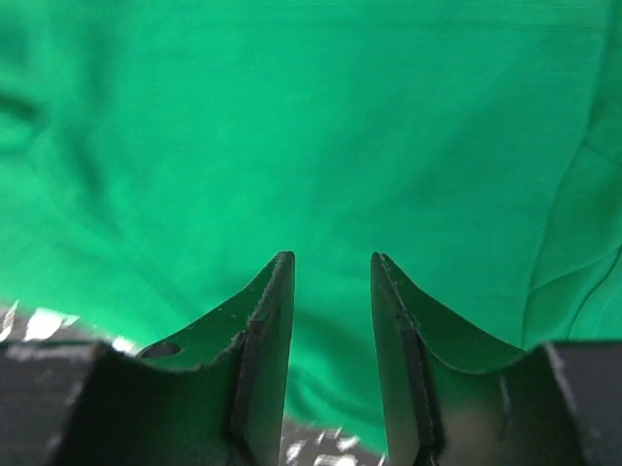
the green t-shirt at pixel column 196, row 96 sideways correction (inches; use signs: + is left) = 1.8
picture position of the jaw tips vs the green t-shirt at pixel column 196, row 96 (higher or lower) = lower
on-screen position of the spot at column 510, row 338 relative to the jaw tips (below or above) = below
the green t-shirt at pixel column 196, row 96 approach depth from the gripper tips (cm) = 5.1
